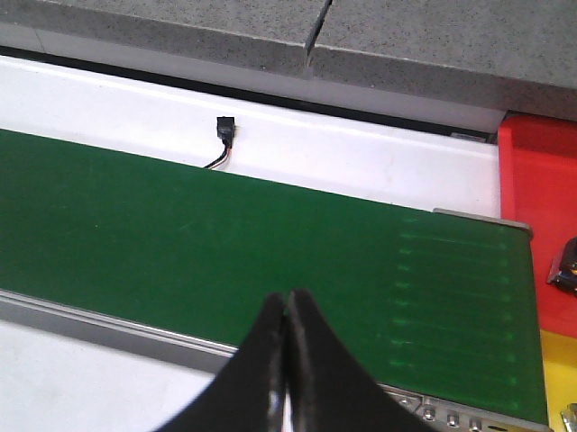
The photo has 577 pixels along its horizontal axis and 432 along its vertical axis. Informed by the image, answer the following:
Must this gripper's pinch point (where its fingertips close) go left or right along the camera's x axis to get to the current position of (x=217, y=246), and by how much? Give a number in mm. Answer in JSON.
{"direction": "left", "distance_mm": 56}

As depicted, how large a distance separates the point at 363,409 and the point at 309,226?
29.2 cm

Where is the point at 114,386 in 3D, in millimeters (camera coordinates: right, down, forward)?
(-133, 141, 349)

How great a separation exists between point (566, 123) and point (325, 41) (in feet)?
0.87

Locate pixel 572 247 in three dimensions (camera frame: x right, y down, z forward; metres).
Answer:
(0.242, 0.036, 0.379)

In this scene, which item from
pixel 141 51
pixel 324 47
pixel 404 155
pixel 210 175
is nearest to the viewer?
pixel 210 175

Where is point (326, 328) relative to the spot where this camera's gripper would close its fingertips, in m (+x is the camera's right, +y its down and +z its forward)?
(0.005, -0.007, -0.026)

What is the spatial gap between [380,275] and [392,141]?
229 mm

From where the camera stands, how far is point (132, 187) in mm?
378

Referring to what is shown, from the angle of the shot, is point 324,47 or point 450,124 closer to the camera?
point 324,47

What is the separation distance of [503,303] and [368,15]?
0.34m

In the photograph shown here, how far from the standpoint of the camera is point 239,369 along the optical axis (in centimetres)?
7.7

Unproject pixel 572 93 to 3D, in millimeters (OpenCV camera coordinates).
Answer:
(276, -108, 431)

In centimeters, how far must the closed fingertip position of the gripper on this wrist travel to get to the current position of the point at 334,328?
19.9

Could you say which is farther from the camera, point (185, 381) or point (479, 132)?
point (479, 132)

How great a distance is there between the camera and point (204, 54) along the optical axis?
0.51m

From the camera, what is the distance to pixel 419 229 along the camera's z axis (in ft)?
1.17

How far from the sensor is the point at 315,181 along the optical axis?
477 mm

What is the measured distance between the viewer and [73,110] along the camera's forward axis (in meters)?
0.54

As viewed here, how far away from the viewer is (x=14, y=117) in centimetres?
53.3

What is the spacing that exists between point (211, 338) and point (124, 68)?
419mm

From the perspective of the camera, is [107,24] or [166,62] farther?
[166,62]

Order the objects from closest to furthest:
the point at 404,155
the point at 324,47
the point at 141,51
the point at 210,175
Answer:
the point at 210,175 → the point at 324,47 → the point at 404,155 → the point at 141,51

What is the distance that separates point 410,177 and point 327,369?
428 millimetres

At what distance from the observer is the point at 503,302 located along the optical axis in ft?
1.04

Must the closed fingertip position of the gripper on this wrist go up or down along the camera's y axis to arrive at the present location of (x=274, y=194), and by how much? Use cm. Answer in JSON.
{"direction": "up", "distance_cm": 4.1}

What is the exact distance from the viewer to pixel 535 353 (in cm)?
29.7
